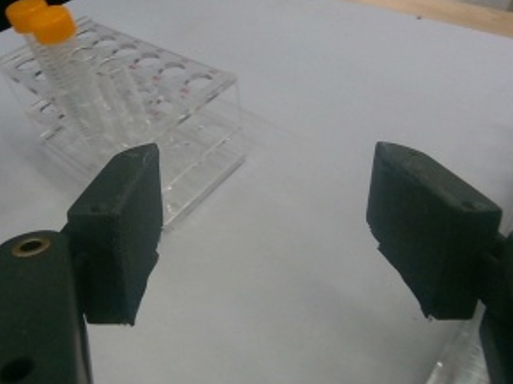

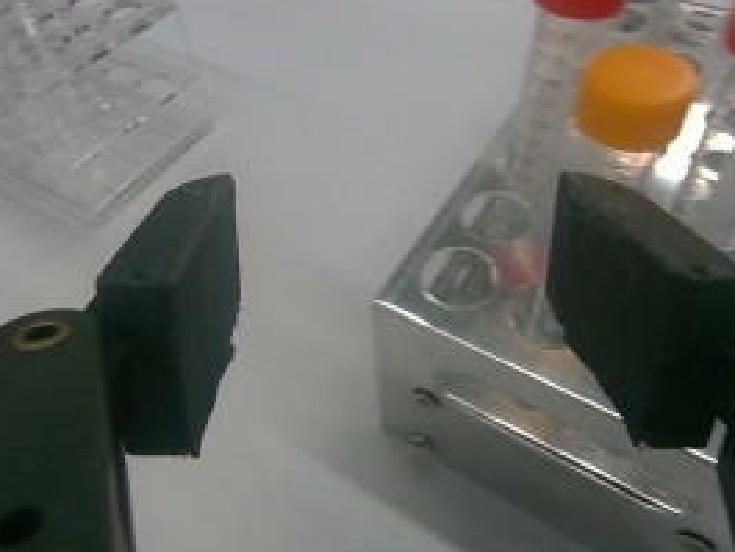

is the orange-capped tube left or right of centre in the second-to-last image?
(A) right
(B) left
(B)
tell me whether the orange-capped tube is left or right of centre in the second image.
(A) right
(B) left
(A)
